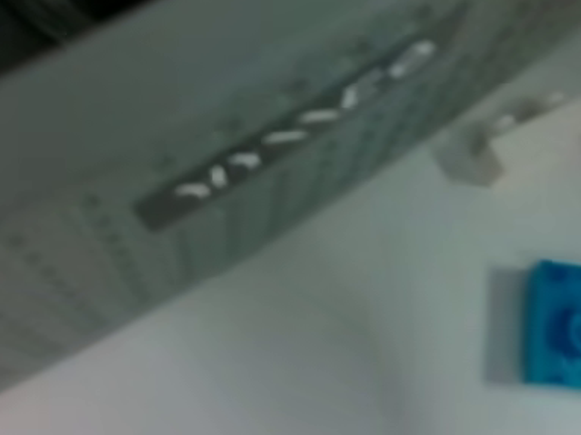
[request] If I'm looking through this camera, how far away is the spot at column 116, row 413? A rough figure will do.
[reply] 0.23 m
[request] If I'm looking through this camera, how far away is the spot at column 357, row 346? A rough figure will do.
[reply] 0.24 m
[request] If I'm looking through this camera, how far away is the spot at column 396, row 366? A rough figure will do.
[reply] 0.24 m
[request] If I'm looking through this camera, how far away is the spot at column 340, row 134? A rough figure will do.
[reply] 0.17 m
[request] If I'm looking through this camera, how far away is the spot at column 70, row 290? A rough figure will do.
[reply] 0.16 m
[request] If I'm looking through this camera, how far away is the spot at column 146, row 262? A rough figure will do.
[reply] 0.17 m
